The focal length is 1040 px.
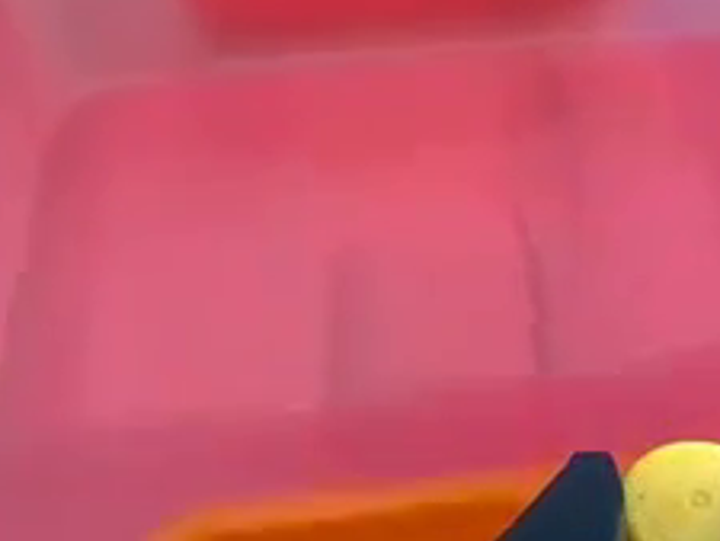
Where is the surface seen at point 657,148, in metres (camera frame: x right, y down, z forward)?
(0.076, -0.032, 0.260)

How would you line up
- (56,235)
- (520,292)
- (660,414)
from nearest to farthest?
(660,414) → (520,292) → (56,235)

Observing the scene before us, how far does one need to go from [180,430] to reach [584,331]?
4.48 inches

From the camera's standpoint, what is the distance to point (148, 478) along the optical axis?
0.134 m

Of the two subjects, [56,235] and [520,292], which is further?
[56,235]

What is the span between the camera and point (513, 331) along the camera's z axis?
22.3cm

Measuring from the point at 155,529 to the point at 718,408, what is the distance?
76 millimetres

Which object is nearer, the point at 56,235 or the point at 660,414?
the point at 660,414

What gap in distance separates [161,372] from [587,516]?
156 mm

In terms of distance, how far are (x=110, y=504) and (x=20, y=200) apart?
0.147 m

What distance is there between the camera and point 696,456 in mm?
95

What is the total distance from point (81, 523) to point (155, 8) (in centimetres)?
18.1

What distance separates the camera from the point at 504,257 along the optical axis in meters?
0.240

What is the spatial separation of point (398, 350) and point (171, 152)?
0.092 metres

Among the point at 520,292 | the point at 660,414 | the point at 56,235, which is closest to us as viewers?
the point at 660,414

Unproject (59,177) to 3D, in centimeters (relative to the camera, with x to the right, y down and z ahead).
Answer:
(-7.1, -2.2, 28.1)

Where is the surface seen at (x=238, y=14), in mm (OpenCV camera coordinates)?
(-30, -67, 295)

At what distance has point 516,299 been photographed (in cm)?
23.0

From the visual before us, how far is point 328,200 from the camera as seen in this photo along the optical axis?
262 millimetres

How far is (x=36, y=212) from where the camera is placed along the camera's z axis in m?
0.272

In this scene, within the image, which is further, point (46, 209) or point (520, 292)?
point (46, 209)

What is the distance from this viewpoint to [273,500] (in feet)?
0.439

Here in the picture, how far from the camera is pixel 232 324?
0.777 feet
